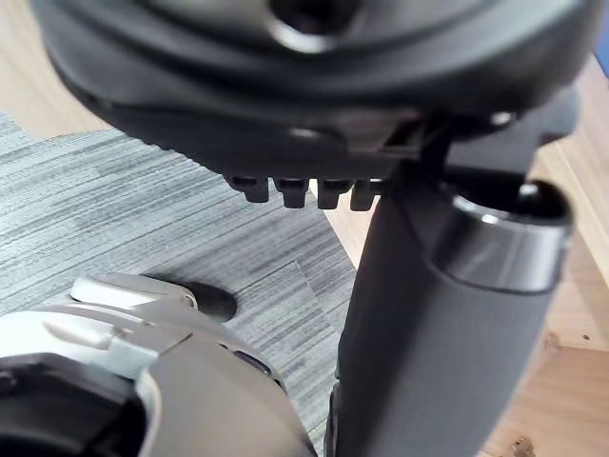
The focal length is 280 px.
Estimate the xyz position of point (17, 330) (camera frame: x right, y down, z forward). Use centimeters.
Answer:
(-11.4, 3.4, 10.6)

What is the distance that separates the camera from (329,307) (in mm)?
617

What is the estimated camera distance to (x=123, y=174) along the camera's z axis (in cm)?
53.8

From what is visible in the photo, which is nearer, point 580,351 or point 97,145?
point 97,145

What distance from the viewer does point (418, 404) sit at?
2.08 inches

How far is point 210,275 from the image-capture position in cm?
55.7

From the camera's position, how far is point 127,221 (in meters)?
0.529

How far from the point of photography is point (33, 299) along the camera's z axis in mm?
472

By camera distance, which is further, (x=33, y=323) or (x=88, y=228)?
(x=88, y=228)

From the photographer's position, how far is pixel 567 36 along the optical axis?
35 mm

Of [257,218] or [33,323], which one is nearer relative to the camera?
[33,323]

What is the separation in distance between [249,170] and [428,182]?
40 millimetres

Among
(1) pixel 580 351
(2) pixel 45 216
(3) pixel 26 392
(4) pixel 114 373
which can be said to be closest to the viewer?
(3) pixel 26 392

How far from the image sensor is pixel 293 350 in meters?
0.583

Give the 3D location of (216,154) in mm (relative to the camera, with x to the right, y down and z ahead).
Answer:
(-21, -18, 60)

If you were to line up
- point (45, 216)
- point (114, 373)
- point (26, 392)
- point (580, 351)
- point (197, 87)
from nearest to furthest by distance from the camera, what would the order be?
1. point (197, 87)
2. point (26, 392)
3. point (114, 373)
4. point (45, 216)
5. point (580, 351)

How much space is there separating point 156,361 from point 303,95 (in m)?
0.093

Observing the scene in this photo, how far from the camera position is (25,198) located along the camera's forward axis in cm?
48.8

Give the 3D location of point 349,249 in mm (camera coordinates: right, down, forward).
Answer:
(73, 17, 635)

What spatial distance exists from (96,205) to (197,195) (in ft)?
0.567

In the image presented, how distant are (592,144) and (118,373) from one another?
0.341m

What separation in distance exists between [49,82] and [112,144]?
0.595 feet

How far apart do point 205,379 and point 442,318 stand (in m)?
0.080
